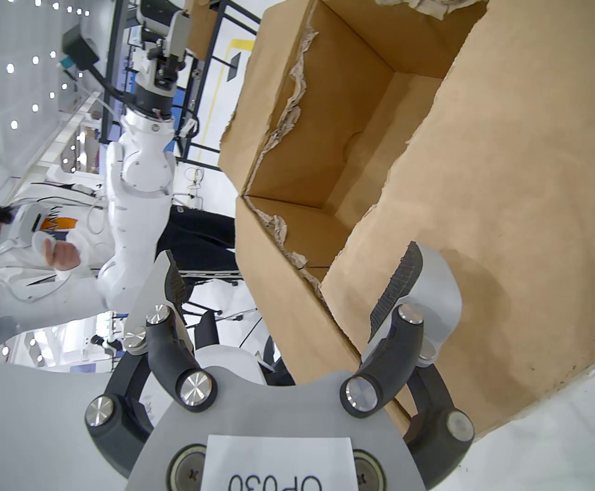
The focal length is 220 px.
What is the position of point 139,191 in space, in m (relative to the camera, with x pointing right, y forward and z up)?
(-0.272, 0.414, 0.087)

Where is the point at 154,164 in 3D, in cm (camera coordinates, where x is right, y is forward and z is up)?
(-23.5, 39.8, 13.2)

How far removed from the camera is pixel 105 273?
0.481 metres

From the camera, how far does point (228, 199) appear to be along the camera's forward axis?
240.1cm

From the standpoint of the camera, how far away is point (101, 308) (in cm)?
48.9

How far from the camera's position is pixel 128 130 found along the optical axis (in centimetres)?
36.2

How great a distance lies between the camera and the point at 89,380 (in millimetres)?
357

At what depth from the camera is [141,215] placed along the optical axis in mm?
425

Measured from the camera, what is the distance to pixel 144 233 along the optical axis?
437 millimetres

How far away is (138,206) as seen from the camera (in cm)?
41.9

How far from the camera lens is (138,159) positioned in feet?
1.249

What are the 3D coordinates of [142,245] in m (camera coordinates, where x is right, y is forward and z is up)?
(-0.285, 0.446, -0.016)
